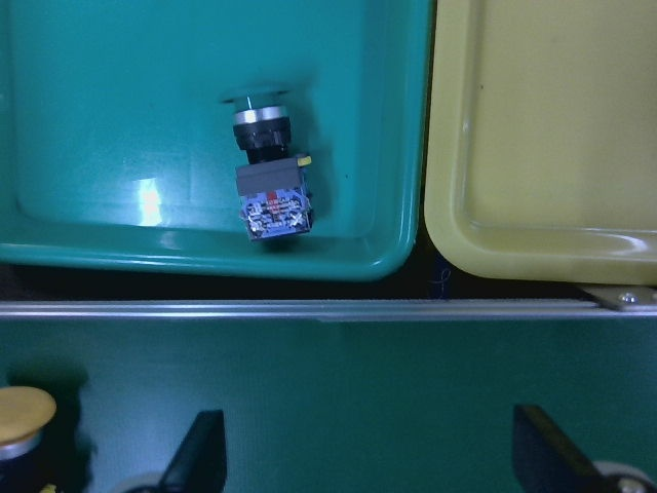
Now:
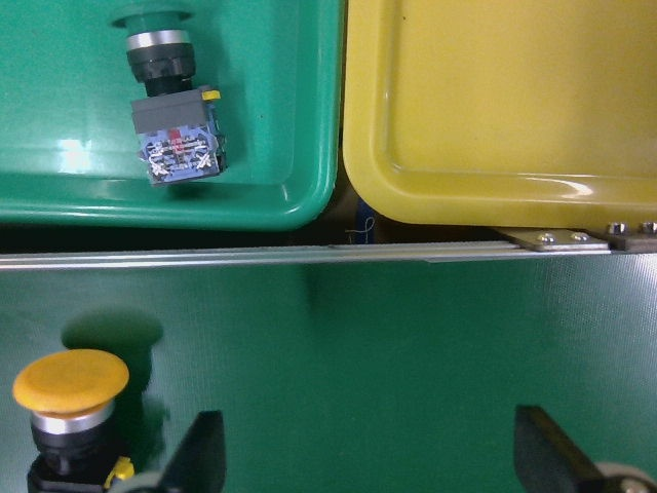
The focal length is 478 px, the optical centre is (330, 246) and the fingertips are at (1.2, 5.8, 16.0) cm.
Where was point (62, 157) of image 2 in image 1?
[168, 213]
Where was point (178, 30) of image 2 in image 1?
[278, 106]
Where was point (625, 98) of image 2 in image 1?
out of view
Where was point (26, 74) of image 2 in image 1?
[142, 141]
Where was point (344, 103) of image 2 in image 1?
[426, 165]
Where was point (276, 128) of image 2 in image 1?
[360, 187]
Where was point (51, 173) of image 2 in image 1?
[159, 226]
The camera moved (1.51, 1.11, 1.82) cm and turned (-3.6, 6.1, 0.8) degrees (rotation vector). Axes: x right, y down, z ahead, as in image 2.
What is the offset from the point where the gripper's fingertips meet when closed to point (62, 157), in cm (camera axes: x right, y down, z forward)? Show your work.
In image 1: (168, 213)
Lens distortion: small
Without the rotation = (168, 213) rotated by (3.6, -6.1, -0.8) degrees = (107, 183)
Shift in x = 107 − 62 = 45 px
Pixels from centre = 107 − 330 = -223 px
Depth = (focal length × move right − pixels from centre × move ahead) ÷ shift = (478 × 1.51 − (-223) × 1.82) ÷ 45 = (721.78 − (-405.86)) ÷ 45 = 1127.64 ÷ 45 = 25.1 cm
Right of the camera = (x − centre x) × depth ÷ focal length = (62 − 330) × 25.1 ÷ 478 = -14.1 cm
Down from the camera = (y − centre y) × depth ÷ focal length = (157 − 246) × 25.1 ÷ 478 = -4.7 cm
From the fingertips = (right, down, depth) − fingertips = (-14.1, -4.7, 25.1) − (1.2, 5.8, 16.0) = (-15.3, -10.5, 9.1) cm
Between the fingers? no
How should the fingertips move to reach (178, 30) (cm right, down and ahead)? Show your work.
In image 1: (278, 106)
Lens distortion: small
Without the rotation = (278, 106) rotated by (3.6, -6.1, -0.8) degrees = (222, 71)
Shift in x = 222 − 178 = 44 px
Pixels from centre = 222 − 330 = -108 px
Depth = (focal length × move right − pixels from centre × move ahead) ÷ shift = (478 × 1.51 − (-108) × 1.82) ÷ 44 = (721.78 − (-196.56)) ÷ 44 = 918.34 ÷ 44 = 20.9 cm
Right of the camera = (x − centre x) × depth ÷ focal length = (178 − 330) × 20.9 ÷ 478 = -6.6 cm
Down from the camera = (y − centre y) × depth ÷ focal length = (30 − 246) × 20.9 ÷ 478 = -9.4 cm
From the fingertips = (right, down, depth) − fingertips = (-6.6, -9.4, 20.9) − (1.2, 5.8, 16.0) = (-7.8, -15.2, 4.9) cm
Between the fingers? no
